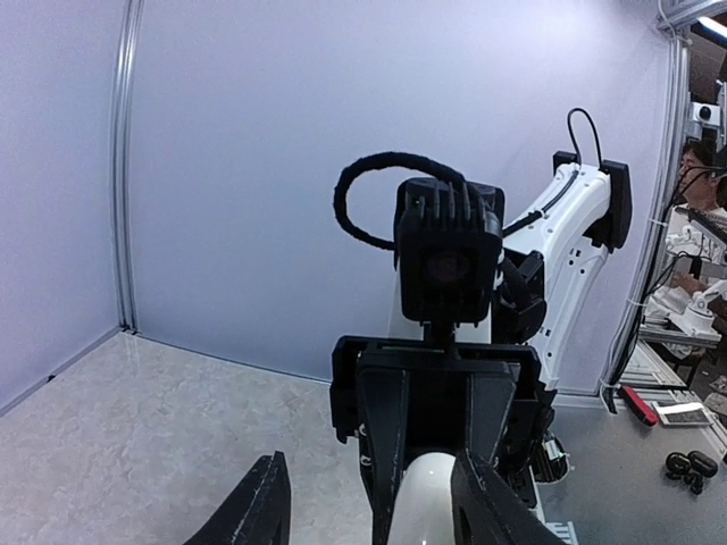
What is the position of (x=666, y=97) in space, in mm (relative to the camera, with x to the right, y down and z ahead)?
(528, -308, 516)

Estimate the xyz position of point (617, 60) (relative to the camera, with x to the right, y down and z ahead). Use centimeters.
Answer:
(42.5, -35.8, 51.7)

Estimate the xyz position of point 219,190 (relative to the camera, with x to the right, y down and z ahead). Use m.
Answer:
(-0.264, -0.151, 0.690)

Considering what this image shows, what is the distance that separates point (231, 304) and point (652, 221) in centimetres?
80.2

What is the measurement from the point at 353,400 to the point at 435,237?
3.70 inches

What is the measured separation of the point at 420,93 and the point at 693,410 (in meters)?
0.831

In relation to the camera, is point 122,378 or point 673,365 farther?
point 673,365

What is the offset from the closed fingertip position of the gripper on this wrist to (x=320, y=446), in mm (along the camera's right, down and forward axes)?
(-63, 194, 434)

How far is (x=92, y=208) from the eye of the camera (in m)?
0.654

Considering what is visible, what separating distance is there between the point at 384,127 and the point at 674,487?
0.750 m

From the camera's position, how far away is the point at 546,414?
452 mm

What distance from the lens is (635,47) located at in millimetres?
502

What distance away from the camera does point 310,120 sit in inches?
24.83

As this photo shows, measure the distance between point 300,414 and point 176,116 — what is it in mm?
577

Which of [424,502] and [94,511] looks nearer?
[424,502]

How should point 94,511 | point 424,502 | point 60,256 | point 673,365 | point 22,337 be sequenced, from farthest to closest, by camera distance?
point 673,365 → point 60,256 → point 22,337 → point 94,511 → point 424,502

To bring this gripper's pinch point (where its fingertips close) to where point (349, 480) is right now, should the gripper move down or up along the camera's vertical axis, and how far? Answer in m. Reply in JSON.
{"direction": "down", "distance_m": 0.217}

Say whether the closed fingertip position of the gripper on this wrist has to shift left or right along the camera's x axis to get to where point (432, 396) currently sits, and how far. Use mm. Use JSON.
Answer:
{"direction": "right", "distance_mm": 28}

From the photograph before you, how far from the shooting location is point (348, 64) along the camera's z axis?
1.945ft

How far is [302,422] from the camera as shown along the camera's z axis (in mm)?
572

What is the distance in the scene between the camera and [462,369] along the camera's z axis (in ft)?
0.545

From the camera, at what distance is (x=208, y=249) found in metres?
0.728

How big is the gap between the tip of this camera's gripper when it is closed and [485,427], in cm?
6.4

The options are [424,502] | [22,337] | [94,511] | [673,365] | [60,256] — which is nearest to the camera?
[424,502]

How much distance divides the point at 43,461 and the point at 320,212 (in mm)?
586

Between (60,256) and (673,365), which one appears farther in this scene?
(673,365)

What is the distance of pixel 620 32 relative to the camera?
0.499 meters
